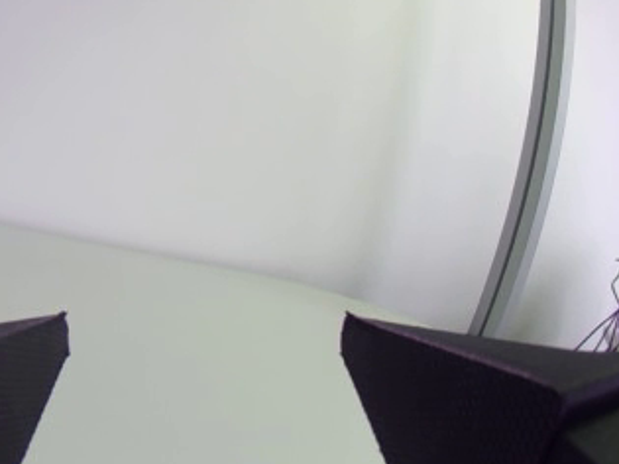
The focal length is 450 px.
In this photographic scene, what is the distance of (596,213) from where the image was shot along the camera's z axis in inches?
41.21

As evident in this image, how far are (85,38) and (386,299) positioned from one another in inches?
29.89

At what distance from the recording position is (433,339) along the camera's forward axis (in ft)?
0.287

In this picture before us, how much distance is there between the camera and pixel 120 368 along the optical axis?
392 mm

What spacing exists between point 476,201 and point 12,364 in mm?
945

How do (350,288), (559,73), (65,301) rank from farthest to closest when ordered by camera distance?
(350,288), (559,73), (65,301)

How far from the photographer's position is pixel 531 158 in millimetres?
667

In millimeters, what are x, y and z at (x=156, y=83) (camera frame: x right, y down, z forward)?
(-251, -251, 692)

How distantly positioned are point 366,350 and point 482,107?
881 mm

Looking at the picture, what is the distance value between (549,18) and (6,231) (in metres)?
0.999

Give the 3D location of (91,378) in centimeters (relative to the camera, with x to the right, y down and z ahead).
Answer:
(-19.3, 13.8, 36.0)

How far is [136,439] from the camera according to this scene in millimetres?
304

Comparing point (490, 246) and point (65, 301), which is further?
point (490, 246)

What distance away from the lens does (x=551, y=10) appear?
2.014ft

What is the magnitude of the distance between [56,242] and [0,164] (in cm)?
18.7

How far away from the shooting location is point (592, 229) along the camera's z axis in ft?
3.463

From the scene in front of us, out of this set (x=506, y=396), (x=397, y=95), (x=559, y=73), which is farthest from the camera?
(x=397, y=95)

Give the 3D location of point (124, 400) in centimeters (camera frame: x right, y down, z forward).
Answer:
(-15.5, 15.0, 34.9)

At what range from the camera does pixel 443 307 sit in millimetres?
959

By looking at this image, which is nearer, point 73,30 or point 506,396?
point 506,396

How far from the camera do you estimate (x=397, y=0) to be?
765mm

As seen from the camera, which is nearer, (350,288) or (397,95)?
(397,95)

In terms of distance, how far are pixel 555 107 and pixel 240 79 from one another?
532 millimetres
